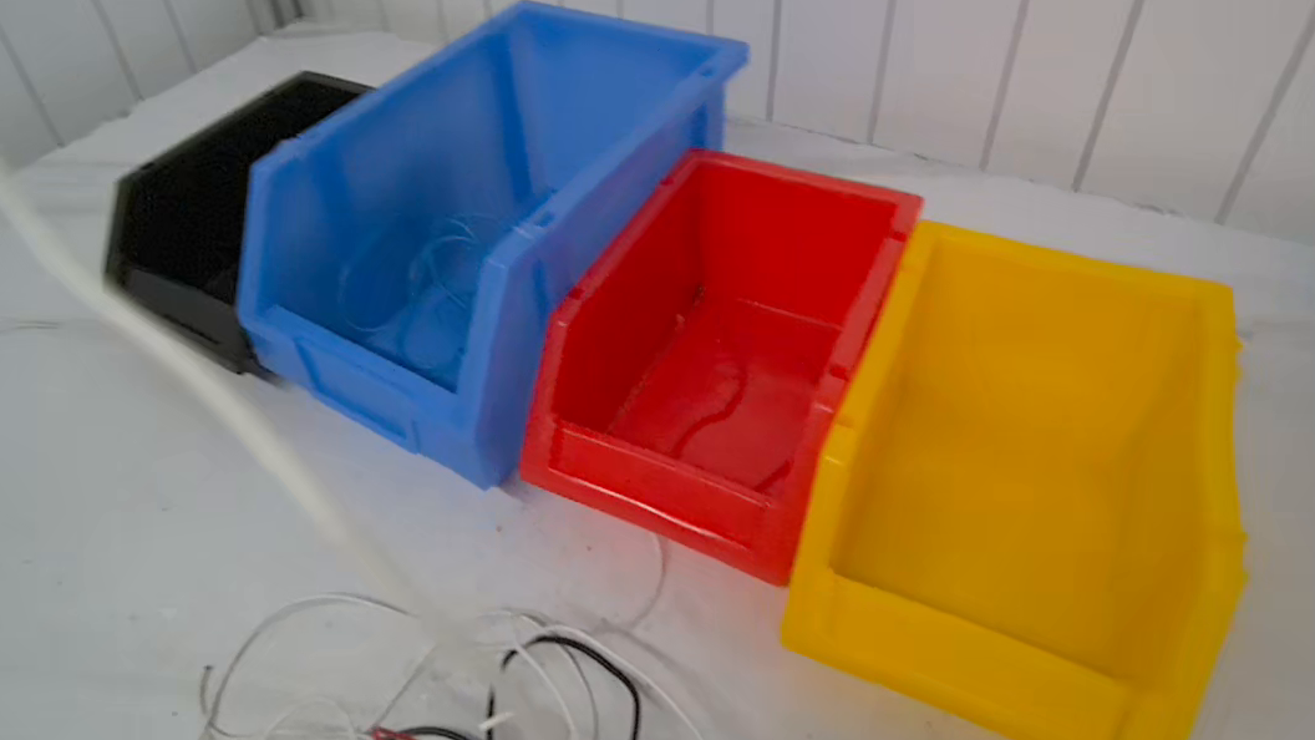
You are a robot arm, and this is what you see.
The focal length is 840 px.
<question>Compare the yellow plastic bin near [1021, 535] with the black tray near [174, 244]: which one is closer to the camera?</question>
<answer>yellow plastic bin</answer>
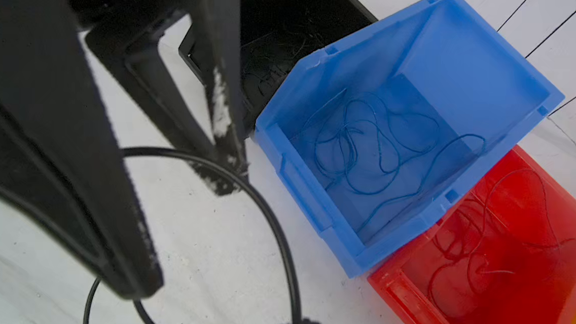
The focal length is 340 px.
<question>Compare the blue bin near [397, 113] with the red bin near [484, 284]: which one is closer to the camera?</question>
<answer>red bin</answer>
